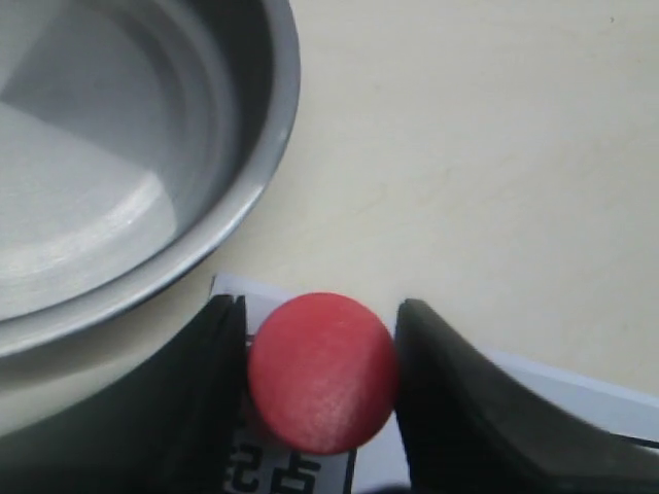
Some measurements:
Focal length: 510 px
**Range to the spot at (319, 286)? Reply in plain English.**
The spot at (319, 286) sits about 17.1 cm away.

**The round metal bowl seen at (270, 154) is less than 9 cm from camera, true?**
no

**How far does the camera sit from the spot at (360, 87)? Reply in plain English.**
That's 20.9 cm.

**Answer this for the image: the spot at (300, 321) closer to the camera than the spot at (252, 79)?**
yes

